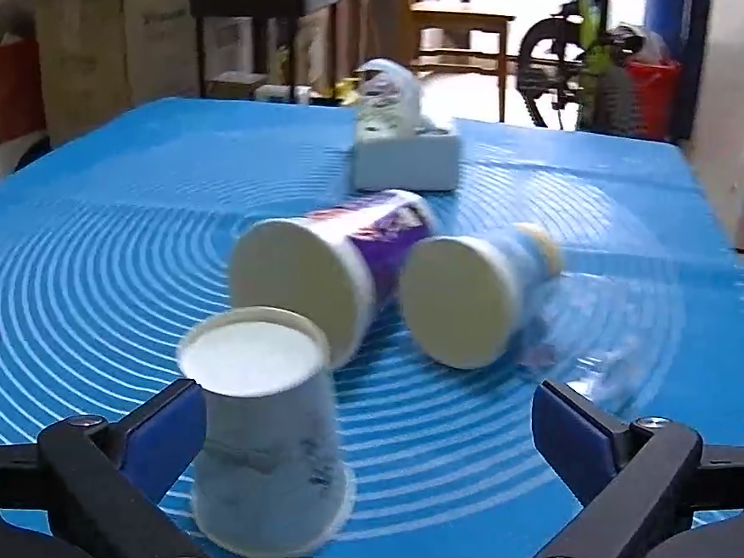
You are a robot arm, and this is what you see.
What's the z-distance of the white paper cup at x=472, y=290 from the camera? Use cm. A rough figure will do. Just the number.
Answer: 31
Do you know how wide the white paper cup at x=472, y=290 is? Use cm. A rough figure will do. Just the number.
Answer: 7
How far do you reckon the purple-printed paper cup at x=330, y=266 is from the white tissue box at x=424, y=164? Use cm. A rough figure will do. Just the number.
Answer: 25
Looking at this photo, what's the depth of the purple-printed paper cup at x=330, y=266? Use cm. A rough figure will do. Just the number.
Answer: 29
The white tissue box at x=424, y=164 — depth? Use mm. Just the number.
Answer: 526
